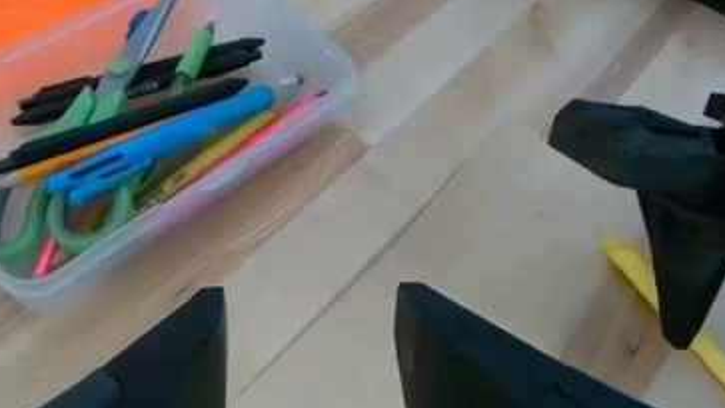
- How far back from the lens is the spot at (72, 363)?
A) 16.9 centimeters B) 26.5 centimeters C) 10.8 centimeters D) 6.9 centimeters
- B
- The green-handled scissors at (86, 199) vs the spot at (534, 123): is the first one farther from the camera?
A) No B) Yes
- A
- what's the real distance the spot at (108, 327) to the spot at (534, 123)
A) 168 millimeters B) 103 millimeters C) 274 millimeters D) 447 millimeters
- C
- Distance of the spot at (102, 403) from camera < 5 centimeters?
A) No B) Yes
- A
